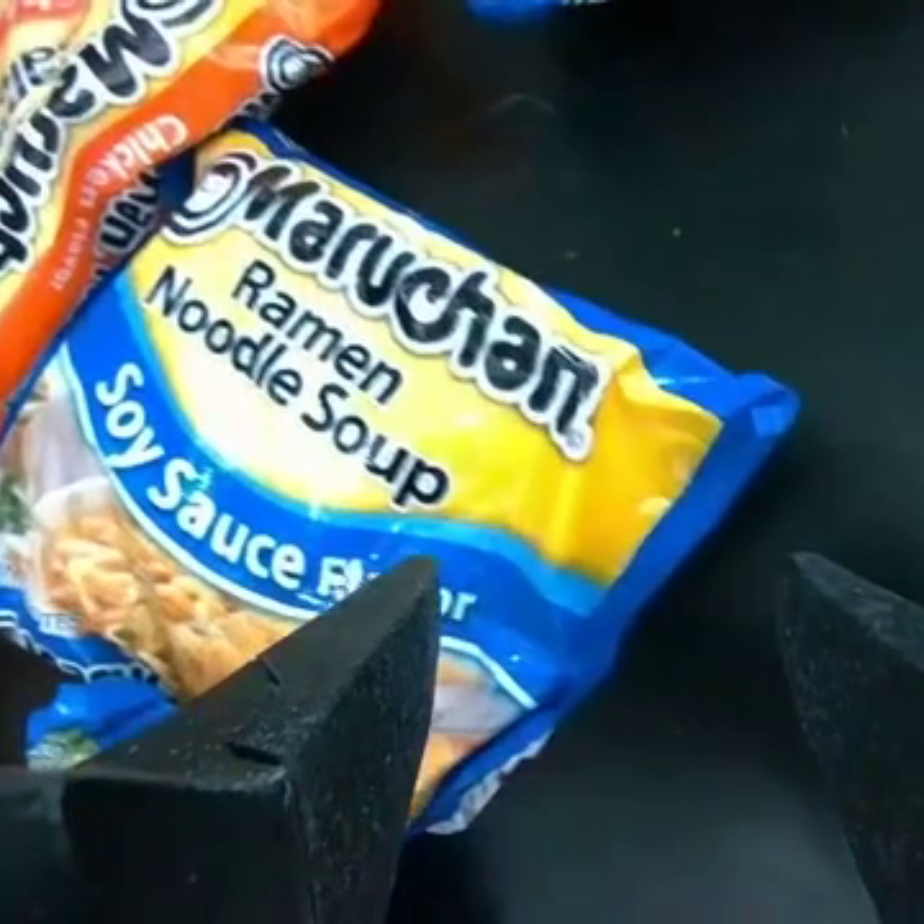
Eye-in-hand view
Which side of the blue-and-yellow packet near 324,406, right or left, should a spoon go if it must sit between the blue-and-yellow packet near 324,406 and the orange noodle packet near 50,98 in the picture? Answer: Left
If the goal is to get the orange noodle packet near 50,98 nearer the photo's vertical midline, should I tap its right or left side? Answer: Left
